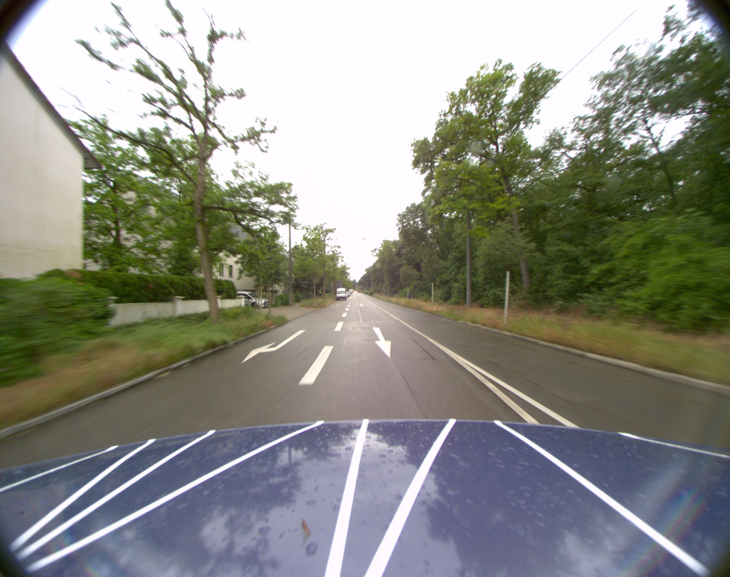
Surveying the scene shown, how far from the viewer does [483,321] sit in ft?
37.7

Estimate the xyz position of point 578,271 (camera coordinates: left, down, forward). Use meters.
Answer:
(-12.00, -1.12, 14.54)

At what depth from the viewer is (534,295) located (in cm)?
1867

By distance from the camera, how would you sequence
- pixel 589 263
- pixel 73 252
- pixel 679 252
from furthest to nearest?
1. pixel 589 263
2. pixel 73 252
3. pixel 679 252

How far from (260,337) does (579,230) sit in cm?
1886

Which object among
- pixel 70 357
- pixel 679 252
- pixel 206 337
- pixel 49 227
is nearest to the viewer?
pixel 70 357

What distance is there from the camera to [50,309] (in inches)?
173

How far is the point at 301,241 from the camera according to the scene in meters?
30.0

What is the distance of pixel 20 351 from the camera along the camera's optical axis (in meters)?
4.04

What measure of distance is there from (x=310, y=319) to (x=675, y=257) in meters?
16.6

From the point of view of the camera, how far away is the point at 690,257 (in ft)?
28.9

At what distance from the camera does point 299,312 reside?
21740mm

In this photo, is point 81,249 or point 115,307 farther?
point 81,249

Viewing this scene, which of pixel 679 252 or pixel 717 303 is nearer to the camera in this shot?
pixel 717 303

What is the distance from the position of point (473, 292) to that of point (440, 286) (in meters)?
10.8

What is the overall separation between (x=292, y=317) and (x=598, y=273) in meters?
17.1

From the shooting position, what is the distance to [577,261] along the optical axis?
14649mm

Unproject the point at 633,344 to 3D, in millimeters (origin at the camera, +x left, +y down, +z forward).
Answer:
(-5963, 1184, 5714)

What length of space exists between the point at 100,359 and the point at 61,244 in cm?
1084

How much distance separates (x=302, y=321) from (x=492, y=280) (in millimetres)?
20393

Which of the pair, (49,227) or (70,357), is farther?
(49,227)

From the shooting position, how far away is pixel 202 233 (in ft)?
30.2

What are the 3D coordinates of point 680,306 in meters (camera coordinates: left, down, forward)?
(-10.74, 0.53, 8.78)
